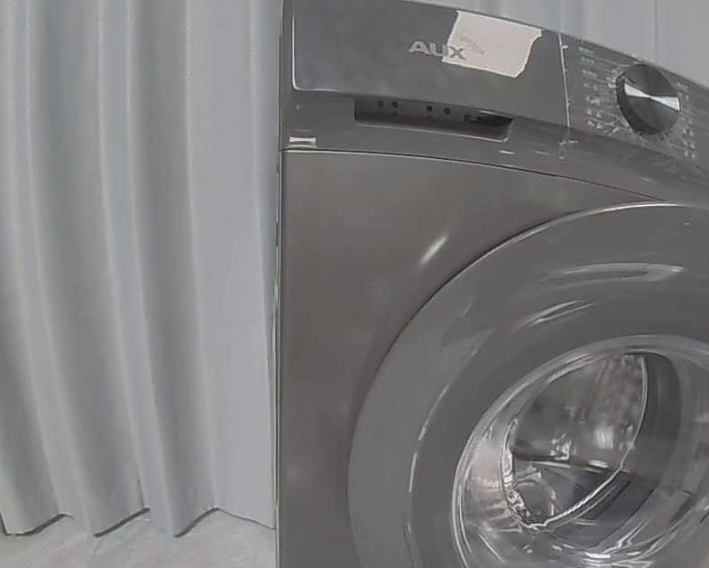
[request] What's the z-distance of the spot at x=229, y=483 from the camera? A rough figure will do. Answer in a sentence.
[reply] The spot at x=229, y=483 sits about 92 centimetres away.
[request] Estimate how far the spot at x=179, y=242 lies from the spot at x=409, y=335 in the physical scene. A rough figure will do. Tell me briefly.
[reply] Best guess: 62 centimetres.
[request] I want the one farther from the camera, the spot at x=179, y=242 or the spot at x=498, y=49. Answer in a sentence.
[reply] The spot at x=179, y=242 is deeper.
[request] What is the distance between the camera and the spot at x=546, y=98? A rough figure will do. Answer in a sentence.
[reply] I'd estimate 37 centimetres.
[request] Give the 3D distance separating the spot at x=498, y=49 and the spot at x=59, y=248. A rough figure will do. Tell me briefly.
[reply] roughly 77 centimetres
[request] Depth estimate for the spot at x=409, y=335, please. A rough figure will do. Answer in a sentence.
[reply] Its depth is about 36 centimetres.
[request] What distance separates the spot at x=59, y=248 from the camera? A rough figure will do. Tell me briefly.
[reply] About 78 centimetres.
